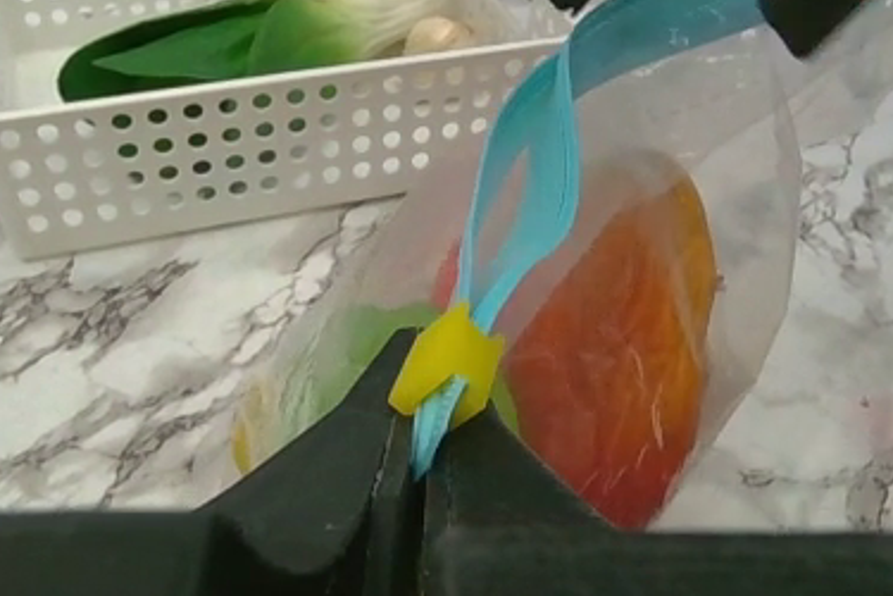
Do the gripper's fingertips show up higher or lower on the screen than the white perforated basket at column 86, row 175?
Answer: Lower
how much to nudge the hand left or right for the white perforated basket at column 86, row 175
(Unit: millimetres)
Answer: Left by 158 millimeters
